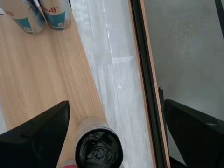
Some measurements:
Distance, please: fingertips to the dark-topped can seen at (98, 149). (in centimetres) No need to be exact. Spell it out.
Eight centimetres
